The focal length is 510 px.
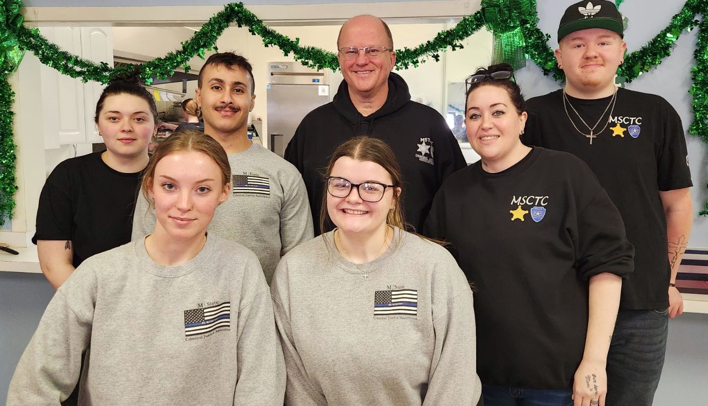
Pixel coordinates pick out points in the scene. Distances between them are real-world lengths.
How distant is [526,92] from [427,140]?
795mm

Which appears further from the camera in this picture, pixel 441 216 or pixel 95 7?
pixel 95 7

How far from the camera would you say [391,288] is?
1.49 m

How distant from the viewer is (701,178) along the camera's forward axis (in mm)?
2469

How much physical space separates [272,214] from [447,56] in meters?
4.53

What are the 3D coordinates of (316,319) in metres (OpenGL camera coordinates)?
(-0.11, -0.34, -1.49)

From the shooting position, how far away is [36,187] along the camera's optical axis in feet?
10.0

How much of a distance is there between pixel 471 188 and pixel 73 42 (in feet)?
10.1

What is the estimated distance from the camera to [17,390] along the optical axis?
1.35 metres

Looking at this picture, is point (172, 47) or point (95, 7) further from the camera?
point (172, 47)

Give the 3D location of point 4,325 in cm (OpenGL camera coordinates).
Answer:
(-217, -76, -315)

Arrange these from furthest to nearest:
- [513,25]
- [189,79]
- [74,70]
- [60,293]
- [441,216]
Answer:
[189,79]
[74,70]
[513,25]
[441,216]
[60,293]

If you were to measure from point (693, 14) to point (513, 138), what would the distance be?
146 centimetres

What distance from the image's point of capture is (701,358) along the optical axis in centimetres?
263

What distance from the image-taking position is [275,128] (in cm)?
643

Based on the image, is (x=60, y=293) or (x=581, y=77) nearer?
(x=60, y=293)

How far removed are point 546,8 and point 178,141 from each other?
196 centimetres

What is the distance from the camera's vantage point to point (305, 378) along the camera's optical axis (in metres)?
1.55

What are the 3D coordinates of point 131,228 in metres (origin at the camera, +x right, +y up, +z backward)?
(-0.85, -0.10, -1.92)

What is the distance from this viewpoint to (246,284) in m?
1.50

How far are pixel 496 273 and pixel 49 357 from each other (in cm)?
130

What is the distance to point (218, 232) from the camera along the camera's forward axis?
6.05 feet

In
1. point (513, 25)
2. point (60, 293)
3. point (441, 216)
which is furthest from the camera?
point (513, 25)
